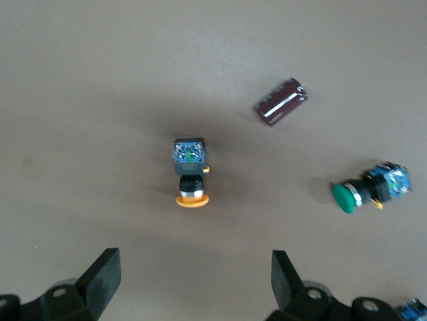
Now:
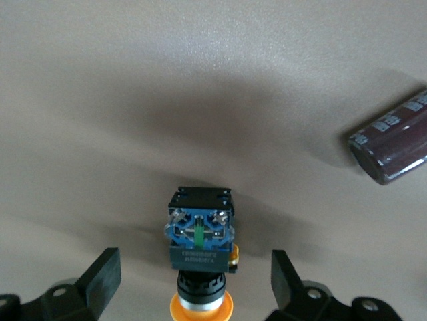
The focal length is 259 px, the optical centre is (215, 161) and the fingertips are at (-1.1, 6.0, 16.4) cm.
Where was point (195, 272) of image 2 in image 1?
[187, 176]
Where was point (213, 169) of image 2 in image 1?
[194, 129]
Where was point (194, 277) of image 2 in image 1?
[187, 179]
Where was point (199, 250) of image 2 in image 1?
[189, 163]
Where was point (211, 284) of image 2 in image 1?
[196, 182]
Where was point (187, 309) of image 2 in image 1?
[185, 196]
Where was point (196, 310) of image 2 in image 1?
[189, 196]
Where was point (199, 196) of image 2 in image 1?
[187, 139]
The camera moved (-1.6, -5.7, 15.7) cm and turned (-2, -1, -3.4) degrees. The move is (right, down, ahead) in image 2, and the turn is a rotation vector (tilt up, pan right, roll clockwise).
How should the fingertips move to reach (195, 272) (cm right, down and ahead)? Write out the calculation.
Same point in image 1: (187, 176)
Lens distortion: small
Corrected for the turn = (187, 176) rotated by (2, 1, 3.4) degrees = (191, 165)
Disparity in y = 165 - 272 = -107 px
Pixels from centre = 165 - 161 = 4 px
Depth = (focal length × move down - pixels from centre × move ahead) / disparity = (259 × (-5.7) - 4 × 15.7) / (-107) = (-1476.3 - 62.8) / (-107) = -1539.1 / (-107) = 14.4 cm
Right of the camera = (x - centre x) × depth / focal length = (195 - 215) × 14.4 / 259 = -1.1 cm
Down from the camera = (y - centre y) × depth / focal length = (272 - 161) × 14.4 / 259 = 6.2 cm
From the fingertips = (right, down, depth) - fingertips = (-1.1, 6.2, 14.4) - (-1.1, 6.0, 16.4) = (0.0, 0.2, -2.0) cm
Between the fingers? yes
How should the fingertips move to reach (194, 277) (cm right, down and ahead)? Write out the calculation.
Same point in image 1: (187, 179)
Lens distortion: small
Corrected for the turn = (187, 179) rotated by (2, 1, 3.4) degrees = (191, 168)
Disparity in y = 168 - 277 = -109 px
Pixels from centre = 168 - 161 = 7 px
Depth = (focal length × move down - pixels from centre × move ahead) / disparity = (259 × (-5.7) - 7 × 15.7) / (-109) = (-1476.3 - 109.9) / (-109) = -1586.2 / (-109) = 14.6 cm
Right of the camera = (x - centre x) × depth / focal length = (194 - 215) × 14.6 / 259 = -1.2 cm
Down from the camera = (y - centre y) × depth / focal length = (277 - 161) × 14.6 / 259 = 6.5 cm
From the fingertips = (right, down, depth) - fingertips = (-1.2, 6.5, 14.6) - (-1.1, 6.0, 16.4) = (-0.1, 0.5, -1.8) cm
Between the fingers? yes
